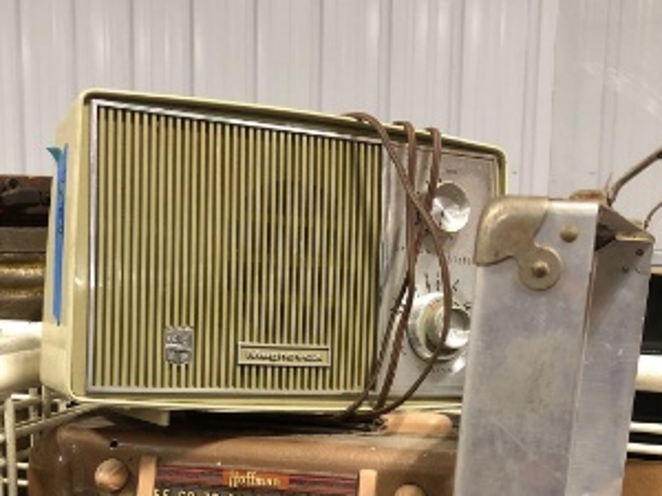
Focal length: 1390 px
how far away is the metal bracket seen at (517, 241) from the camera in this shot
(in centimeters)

59 cm.

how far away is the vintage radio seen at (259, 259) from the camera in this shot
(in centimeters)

84 cm.

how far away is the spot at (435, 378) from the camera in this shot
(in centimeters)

89 cm.

